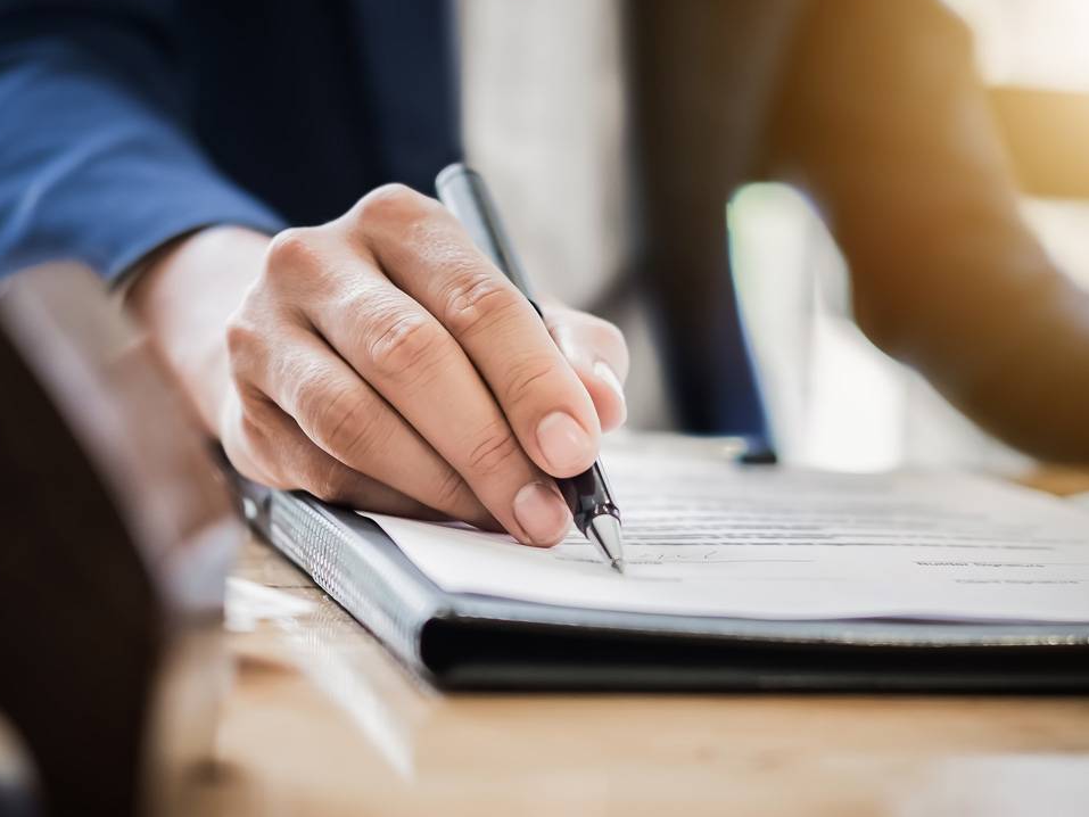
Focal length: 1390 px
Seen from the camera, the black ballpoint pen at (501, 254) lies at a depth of 38.3 centimeters.
